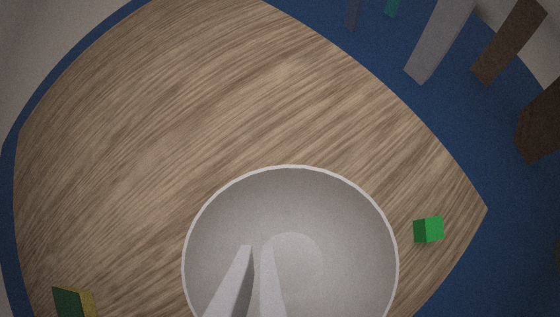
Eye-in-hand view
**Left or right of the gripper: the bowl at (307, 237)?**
Right

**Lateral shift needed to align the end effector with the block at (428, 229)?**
Right 0.177 m

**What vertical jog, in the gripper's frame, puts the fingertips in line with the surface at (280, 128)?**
Up 0.077 m

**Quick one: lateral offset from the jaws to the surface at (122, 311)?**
Left 0.210 m

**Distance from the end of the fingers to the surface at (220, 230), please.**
About 0.085 m

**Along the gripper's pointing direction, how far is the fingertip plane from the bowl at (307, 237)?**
About 0.094 m

